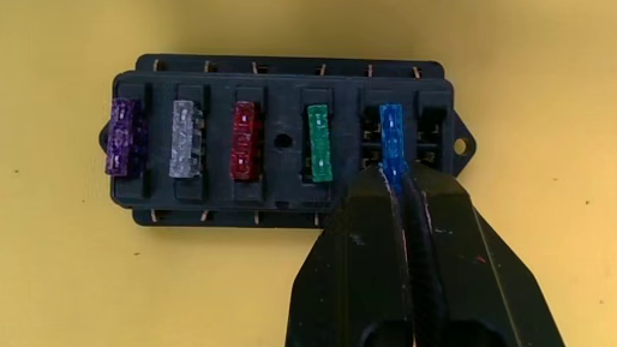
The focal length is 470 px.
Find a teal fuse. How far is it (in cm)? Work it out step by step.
Position in the image: (316, 112)
Edge pixels: (317, 104), (322, 181)
Apparent size = sqrt((322 - 317)^2 + (181 - 104)^2) = 77 px
True size ≈ 1.9 cm
Distance = focal length * true size / apparent size = 470 * 1.9 / 77 = 11.6 cm
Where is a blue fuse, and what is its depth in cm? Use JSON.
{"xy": [393, 136], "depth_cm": 10.4}
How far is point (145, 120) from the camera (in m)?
0.120
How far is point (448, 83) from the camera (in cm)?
12.5
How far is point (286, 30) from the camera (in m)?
0.148
